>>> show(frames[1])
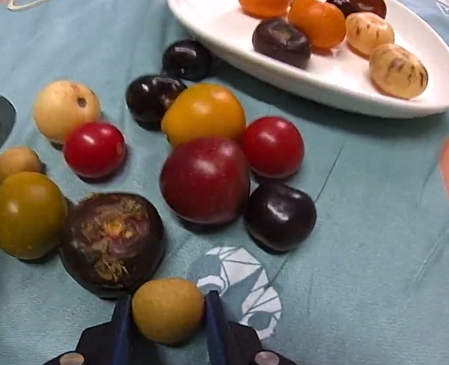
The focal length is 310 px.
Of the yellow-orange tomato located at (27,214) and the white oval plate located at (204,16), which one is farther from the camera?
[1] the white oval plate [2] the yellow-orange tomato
[1] the white oval plate
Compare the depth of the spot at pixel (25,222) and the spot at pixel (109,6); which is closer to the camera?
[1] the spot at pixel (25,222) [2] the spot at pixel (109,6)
[1] the spot at pixel (25,222)
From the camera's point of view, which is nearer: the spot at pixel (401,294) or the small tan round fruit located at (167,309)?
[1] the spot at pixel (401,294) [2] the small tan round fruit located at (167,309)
[2] the small tan round fruit located at (167,309)
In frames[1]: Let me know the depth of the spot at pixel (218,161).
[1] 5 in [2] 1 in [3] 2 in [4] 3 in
[1] 5 in
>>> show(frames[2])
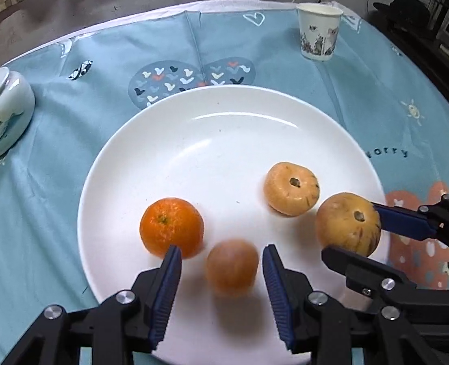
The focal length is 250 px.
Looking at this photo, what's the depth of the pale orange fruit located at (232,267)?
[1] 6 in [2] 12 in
[1] 6 in
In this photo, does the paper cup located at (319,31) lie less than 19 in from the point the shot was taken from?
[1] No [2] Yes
[2] Yes
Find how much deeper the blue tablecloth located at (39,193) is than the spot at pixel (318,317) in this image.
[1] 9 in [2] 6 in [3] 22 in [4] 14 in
[2] 6 in
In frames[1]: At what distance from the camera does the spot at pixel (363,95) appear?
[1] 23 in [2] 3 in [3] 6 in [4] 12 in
[3] 6 in
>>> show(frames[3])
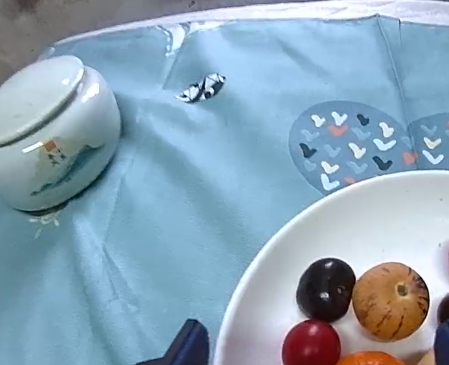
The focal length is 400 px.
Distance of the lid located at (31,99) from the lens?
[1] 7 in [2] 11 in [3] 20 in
[2] 11 in
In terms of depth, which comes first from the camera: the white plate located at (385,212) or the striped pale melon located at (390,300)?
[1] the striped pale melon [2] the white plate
[1] the striped pale melon
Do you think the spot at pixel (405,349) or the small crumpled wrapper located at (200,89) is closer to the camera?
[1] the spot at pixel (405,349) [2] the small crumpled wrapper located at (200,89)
[1] the spot at pixel (405,349)
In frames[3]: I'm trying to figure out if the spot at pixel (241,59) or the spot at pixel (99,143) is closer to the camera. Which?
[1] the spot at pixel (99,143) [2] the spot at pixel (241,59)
[1] the spot at pixel (99,143)
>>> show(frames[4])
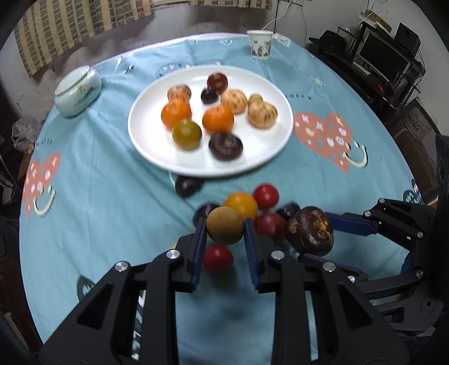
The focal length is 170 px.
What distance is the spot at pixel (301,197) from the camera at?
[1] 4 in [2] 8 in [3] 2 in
[2] 8 in
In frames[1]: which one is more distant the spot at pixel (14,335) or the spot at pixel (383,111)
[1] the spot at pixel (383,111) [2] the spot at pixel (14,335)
[1] the spot at pixel (383,111)
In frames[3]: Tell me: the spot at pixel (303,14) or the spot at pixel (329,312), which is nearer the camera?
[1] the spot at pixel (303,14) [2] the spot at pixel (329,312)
[2] the spot at pixel (329,312)
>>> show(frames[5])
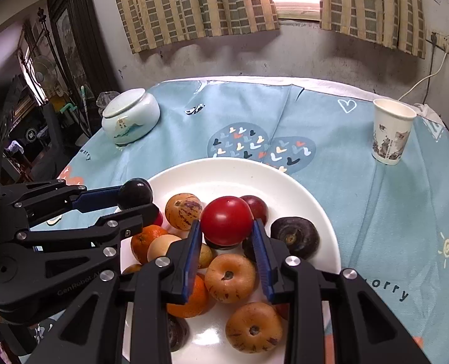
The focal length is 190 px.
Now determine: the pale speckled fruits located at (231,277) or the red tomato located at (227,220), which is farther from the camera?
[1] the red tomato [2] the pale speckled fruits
[2] the pale speckled fruits
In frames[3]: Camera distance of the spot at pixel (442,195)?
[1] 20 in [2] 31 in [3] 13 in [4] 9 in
[4] 9 in
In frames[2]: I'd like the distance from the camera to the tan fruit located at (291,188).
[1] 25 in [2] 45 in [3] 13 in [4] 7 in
[4] 7 in
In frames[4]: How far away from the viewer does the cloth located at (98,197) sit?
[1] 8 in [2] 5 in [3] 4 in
[1] 8 in
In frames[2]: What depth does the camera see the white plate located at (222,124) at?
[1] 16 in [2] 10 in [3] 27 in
[2] 10 in
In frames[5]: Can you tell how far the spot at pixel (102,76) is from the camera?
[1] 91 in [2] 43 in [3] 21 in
[2] 43 in
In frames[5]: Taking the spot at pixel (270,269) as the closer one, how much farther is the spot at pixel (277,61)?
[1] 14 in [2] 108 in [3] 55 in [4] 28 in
[4] 28 in
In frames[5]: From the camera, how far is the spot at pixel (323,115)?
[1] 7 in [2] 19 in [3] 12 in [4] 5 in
[3] 12 in
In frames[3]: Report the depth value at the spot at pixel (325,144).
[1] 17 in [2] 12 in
[2] 12 in
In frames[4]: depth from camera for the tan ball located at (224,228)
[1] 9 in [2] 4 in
[2] 4 in
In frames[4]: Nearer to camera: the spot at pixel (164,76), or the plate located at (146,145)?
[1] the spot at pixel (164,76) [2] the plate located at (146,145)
[2] the plate located at (146,145)
